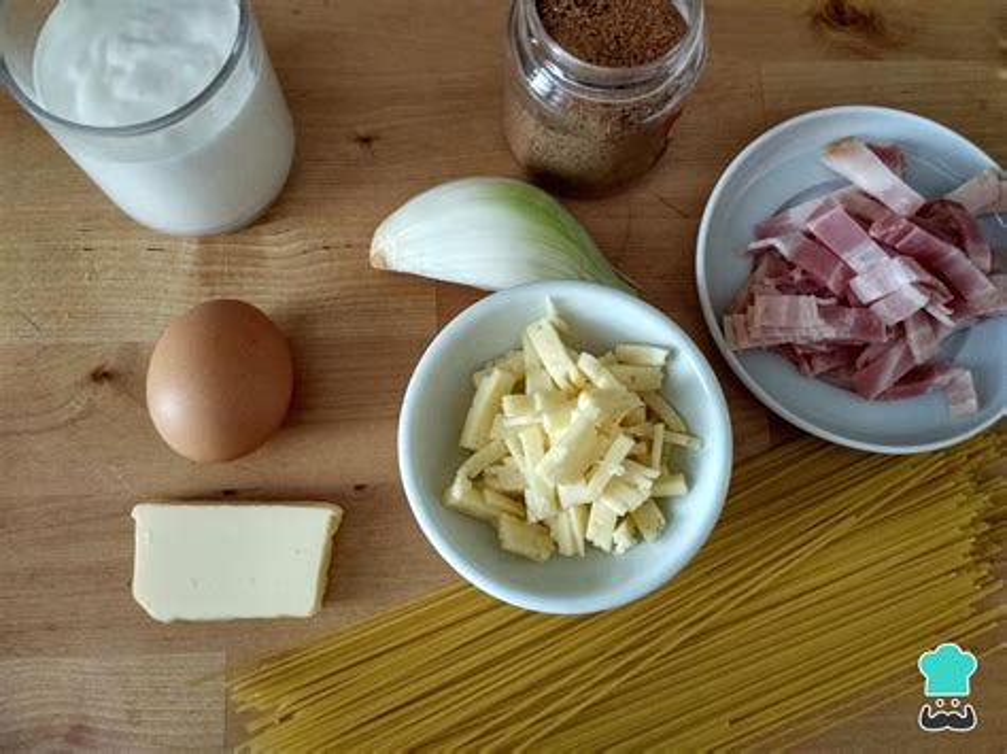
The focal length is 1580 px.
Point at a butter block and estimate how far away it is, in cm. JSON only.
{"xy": [232, 559], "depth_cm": 57.1}
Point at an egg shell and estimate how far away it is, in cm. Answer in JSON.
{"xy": [219, 381], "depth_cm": 55.2}
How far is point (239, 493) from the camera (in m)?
0.584
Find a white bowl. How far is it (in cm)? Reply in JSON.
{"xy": [451, 406], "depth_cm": 56.3}
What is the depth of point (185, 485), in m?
0.584
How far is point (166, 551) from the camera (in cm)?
57.1
